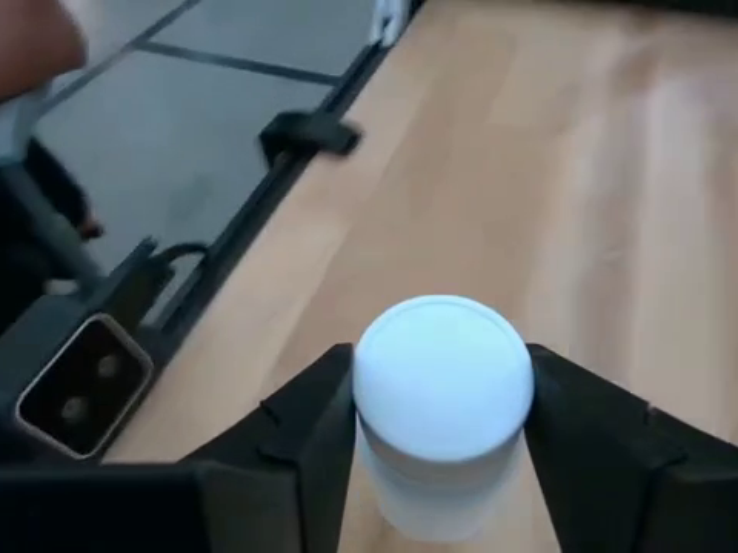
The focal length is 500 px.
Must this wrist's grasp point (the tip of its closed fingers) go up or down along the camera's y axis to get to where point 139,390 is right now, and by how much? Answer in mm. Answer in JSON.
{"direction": "down", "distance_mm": 27}

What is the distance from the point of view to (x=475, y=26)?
0.388m

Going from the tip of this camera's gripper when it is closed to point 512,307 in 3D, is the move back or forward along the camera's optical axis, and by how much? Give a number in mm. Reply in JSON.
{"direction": "forward", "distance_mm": 116}

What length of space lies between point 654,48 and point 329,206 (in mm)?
274

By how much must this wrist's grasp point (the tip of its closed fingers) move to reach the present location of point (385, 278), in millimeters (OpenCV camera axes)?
(-6, -18, 132)

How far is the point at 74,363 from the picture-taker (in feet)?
0.571

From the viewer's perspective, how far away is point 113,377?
7.52 inches

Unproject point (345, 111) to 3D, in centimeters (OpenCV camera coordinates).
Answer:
(-1.5, -10.8, 32.8)

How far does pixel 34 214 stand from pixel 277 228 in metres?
0.557

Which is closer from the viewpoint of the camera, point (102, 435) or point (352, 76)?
point (102, 435)

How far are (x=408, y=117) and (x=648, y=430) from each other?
28.5 cm

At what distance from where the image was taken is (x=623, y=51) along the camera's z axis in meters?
0.353

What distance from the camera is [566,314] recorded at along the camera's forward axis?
0.220 metres

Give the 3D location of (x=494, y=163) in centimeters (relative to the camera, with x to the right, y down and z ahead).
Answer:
(7.3, -6.6, 28.7)

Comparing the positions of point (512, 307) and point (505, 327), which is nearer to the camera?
point (505, 327)

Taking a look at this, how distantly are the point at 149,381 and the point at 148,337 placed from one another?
0.020 m

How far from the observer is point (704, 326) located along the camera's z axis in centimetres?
21.1

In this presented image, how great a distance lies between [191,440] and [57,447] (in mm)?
45

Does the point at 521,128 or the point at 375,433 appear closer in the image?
the point at 375,433

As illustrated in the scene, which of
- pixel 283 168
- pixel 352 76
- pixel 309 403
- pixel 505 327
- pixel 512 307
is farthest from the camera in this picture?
pixel 352 76

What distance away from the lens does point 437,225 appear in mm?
260

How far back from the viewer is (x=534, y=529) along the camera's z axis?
0.169 m

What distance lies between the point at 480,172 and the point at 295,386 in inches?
8.95

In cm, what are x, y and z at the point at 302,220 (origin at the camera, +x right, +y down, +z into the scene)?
(-3.6, -3.0, 26.9)

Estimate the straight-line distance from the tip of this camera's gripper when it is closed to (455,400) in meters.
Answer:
0.019

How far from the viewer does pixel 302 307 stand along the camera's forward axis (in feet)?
0.767

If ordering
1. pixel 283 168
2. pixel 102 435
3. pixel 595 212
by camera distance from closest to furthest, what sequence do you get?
pixel 102 435 < pixel 595 212 < pixel 283 168
